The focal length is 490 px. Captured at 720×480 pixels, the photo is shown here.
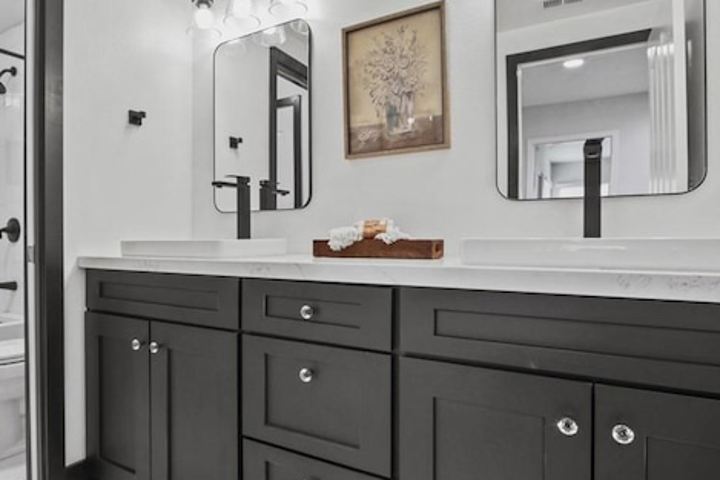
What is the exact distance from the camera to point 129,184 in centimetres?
197

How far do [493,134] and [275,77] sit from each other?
0.96 metres

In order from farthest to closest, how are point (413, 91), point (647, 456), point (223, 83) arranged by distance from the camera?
point (223, 83) → point (413, 91) → point (647, 456)

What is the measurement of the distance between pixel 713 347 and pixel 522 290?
32 centimetres

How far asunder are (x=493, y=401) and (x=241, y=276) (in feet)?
2.43

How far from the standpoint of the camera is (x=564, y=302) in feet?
3.35

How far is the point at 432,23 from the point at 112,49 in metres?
1.26

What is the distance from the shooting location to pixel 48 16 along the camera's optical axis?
1621 millimetres

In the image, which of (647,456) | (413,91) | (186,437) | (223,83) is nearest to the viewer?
(647,456)

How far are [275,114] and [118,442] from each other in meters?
1.42

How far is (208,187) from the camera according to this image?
87.8 inches

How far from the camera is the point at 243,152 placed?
7.04ft

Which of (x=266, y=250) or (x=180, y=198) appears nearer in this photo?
(x=266, y=250)

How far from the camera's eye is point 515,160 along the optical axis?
5.35 feet

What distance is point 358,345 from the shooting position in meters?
1.20

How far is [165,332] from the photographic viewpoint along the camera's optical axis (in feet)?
4.97

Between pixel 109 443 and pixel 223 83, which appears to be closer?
pixel 109 443

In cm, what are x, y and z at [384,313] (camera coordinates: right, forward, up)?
(6, 117, -18)

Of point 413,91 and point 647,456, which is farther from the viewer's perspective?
point 413,91

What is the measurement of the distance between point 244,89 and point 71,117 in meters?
0.73

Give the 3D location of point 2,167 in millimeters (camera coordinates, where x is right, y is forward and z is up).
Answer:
(-2358, 2975, 477)

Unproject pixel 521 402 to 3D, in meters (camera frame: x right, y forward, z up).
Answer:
(0.33, 1.05, -0.34)

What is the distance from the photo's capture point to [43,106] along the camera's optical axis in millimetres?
1603
